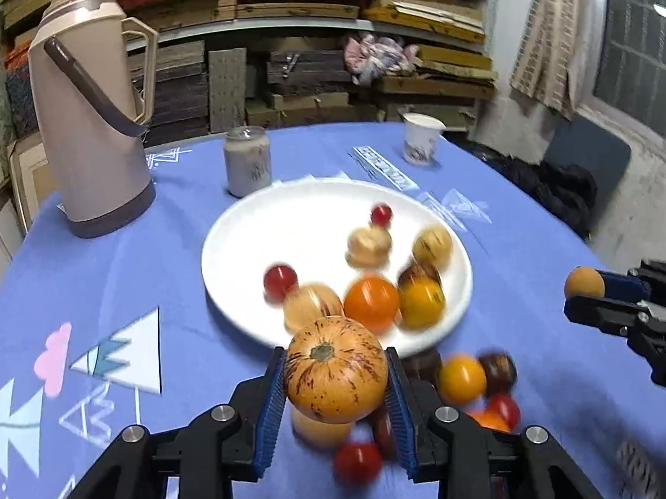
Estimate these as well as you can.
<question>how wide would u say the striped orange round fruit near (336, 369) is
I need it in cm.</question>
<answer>3.7 centimetres</answer>
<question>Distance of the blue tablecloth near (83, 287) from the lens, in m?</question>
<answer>0.270 metres</answer>
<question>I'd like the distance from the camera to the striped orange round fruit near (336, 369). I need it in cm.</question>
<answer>9.5 centimetres</answer>
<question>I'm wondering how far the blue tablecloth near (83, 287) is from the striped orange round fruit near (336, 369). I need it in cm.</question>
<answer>34.3 centimetres</answer>
